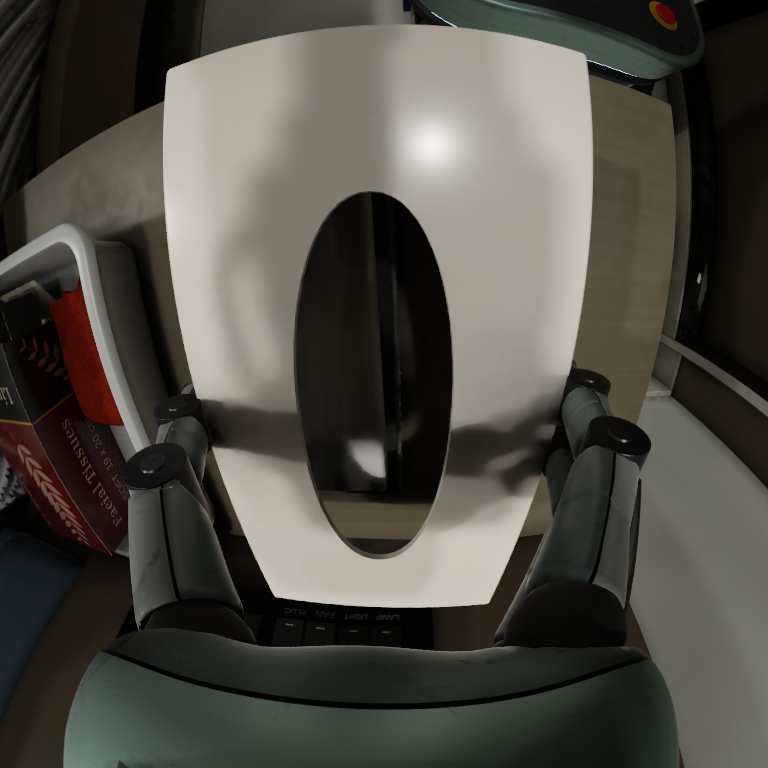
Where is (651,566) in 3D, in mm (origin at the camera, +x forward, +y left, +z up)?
(246, -282, -193)

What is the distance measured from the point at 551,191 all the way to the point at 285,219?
0.07 meters

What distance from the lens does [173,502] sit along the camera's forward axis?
63 millimetres

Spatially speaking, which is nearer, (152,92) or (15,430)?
(15,430)

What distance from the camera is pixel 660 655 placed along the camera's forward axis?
159 mm

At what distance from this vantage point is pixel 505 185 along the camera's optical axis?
7.5 cm

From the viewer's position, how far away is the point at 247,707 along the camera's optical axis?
0.02 m

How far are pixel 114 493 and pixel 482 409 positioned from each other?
1.056ft

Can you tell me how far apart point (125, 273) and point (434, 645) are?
32.9 cm

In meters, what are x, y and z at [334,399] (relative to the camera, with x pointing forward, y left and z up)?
(0.180, 0.026, -0.008)

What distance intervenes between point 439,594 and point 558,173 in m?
0.19

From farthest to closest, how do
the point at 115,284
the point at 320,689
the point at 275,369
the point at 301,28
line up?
the point at 301,28 > the point at 115,284 > the point at 275,369 > the point at 320,689

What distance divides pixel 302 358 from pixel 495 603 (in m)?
0.23

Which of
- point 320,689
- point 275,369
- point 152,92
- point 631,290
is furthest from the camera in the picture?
point 152,92

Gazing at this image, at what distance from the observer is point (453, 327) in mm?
94

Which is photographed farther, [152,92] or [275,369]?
[152,92]

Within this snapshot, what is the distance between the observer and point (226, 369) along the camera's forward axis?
10.2 cm

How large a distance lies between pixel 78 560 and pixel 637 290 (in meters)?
0.57

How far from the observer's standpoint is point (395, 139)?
0.07 m

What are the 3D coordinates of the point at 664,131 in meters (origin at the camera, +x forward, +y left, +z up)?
(0.124, -0.183, 0.165)

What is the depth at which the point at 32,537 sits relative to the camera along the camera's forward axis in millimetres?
220

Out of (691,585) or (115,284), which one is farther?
(691,585)

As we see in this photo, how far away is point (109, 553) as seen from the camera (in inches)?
8.36
